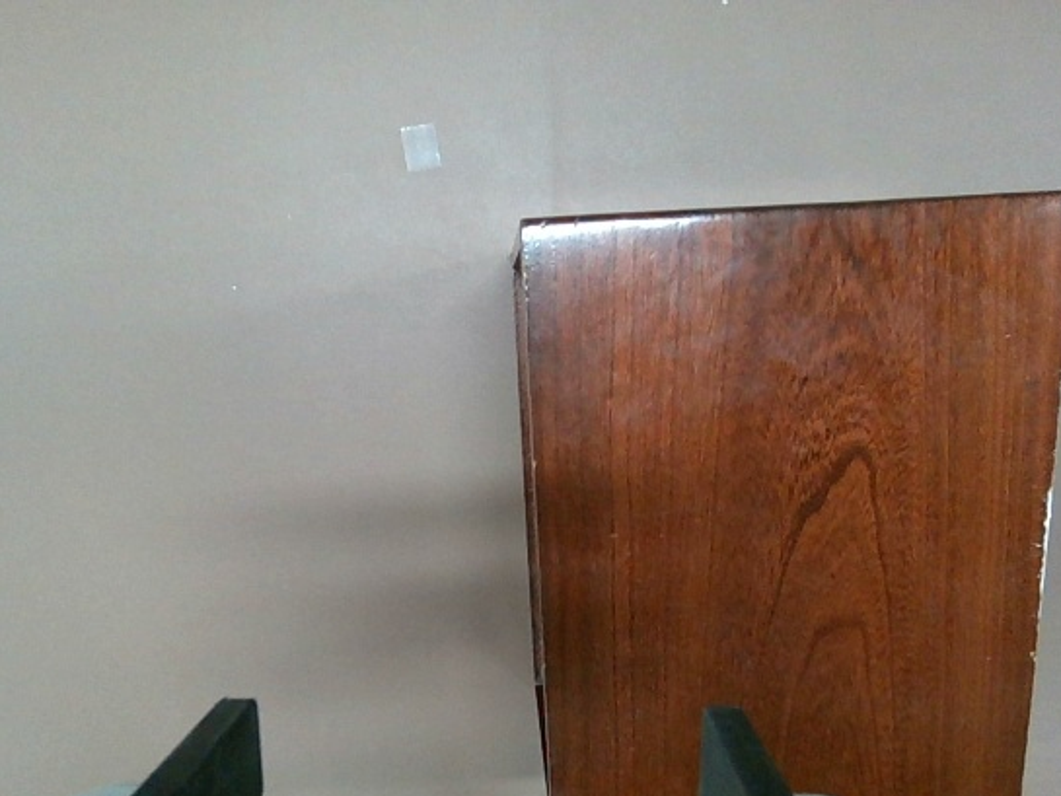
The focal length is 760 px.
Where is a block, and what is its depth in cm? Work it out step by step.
Location: (791, 407)
Opposite edges: (530, 546), (1043, 520)
Size in pixels = √((1043 − 530)² + (546 − 520)²) = 514 px
Real size ≈ 25.7 cm
Depth = focal length × real size / size in pixels = 760 × 25.7 / 514 = 38.0 cm
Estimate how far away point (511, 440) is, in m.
0.57
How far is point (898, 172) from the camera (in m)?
0.54
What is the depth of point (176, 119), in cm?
52.3
